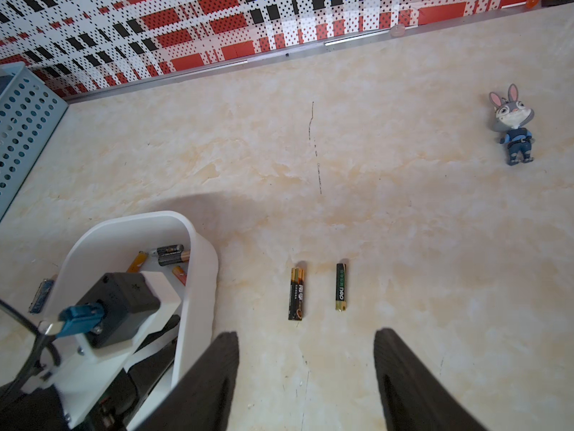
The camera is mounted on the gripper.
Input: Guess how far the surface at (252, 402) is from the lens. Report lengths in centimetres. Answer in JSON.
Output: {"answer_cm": 23.9}
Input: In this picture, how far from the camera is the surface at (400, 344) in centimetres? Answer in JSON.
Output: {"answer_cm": 8.5}
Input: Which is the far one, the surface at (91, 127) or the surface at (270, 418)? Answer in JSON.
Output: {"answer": "surface at (91, 127)"}
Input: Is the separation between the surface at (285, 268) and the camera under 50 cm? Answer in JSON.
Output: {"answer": true}
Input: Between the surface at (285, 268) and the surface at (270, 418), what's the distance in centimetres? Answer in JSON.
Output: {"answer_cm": 13.1}
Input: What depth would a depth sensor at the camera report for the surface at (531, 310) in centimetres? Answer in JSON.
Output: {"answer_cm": 20.0}
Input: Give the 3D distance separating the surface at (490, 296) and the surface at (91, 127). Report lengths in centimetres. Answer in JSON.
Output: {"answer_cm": 67.6}
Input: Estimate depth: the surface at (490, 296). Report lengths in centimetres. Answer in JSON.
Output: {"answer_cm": 21.2}
